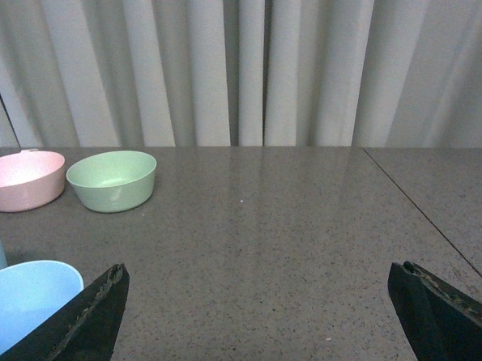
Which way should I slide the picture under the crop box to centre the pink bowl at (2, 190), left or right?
right

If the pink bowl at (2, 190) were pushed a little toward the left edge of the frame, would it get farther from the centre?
yes

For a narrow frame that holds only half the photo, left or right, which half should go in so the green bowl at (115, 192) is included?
left

